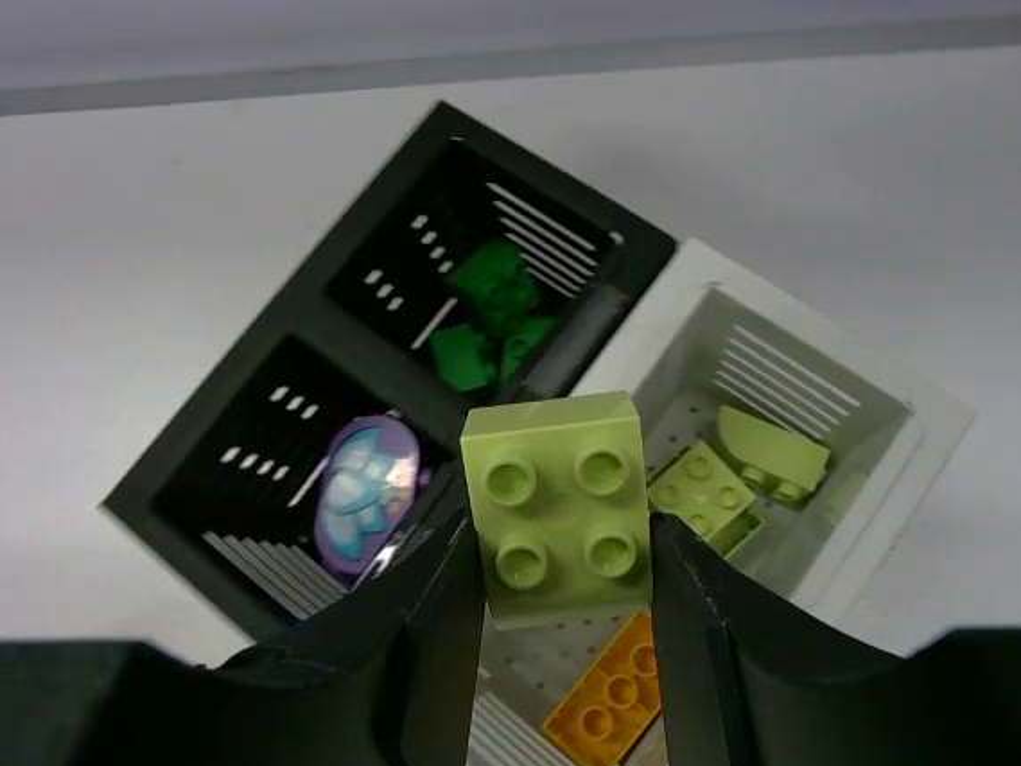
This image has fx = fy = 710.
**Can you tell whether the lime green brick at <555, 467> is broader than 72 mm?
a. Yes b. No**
b

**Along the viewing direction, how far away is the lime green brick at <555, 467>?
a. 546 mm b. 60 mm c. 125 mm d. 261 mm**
c

